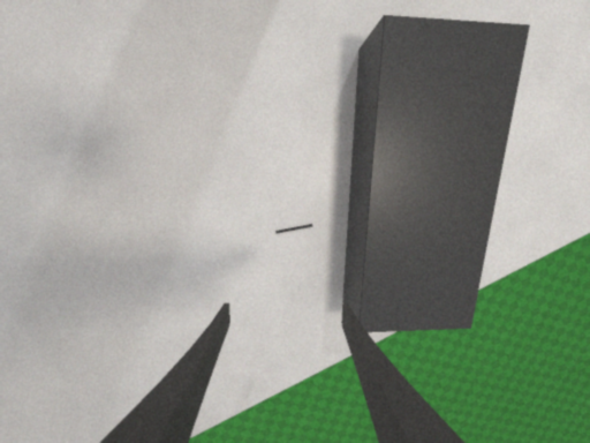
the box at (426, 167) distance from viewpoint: 7.1 in
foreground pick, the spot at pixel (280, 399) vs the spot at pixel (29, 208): The spot at pixel (29, 208)
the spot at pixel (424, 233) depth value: 7.5 in
